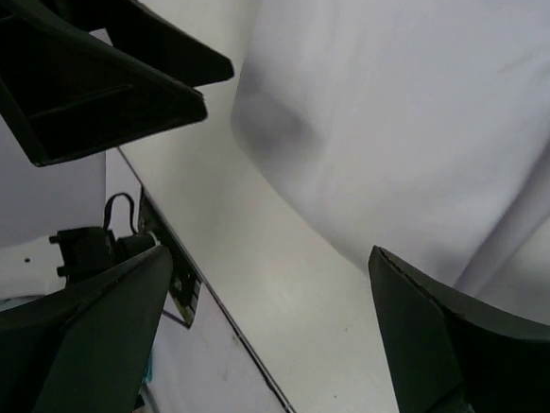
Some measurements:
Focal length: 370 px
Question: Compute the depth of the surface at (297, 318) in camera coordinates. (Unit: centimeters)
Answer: 34.8 centimeters

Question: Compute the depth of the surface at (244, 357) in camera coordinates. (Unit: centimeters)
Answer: 43.3 centimeters

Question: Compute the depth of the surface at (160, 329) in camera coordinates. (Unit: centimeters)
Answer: 67.8 centimeters

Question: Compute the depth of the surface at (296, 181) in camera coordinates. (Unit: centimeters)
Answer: 32.4 centimeters

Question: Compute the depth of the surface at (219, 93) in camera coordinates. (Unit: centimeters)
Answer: 40.6 centimeters

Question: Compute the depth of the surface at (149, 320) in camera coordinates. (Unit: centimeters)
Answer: 12.6 centimeters

